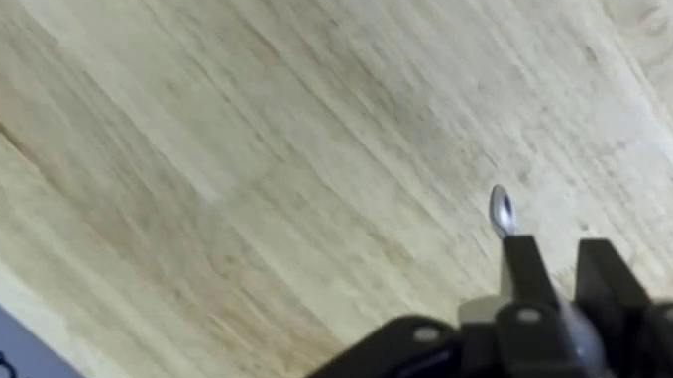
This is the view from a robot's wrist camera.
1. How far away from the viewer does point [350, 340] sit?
38.8 cm
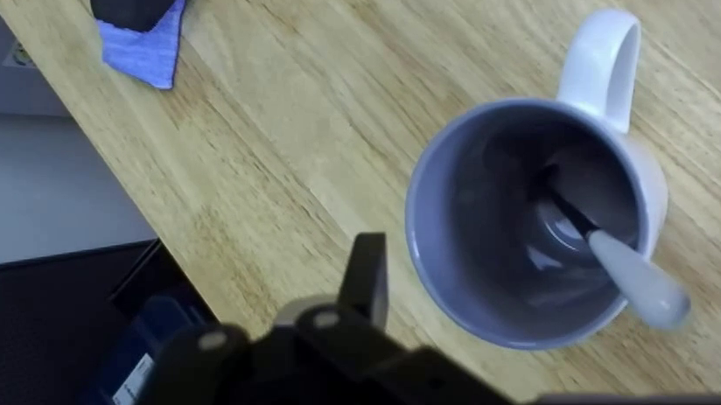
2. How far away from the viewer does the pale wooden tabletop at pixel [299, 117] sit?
41.0 cm
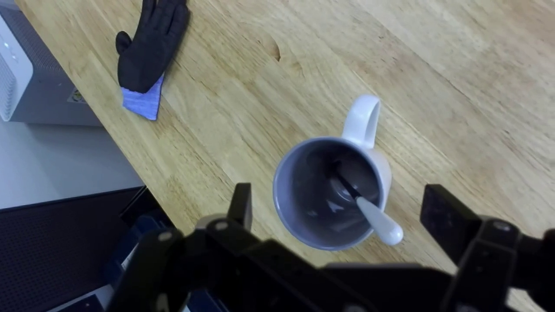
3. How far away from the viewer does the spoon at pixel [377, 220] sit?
19.4 cm
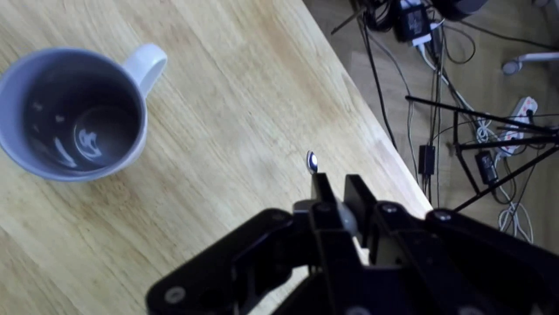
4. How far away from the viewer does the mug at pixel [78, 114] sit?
30.0 cm
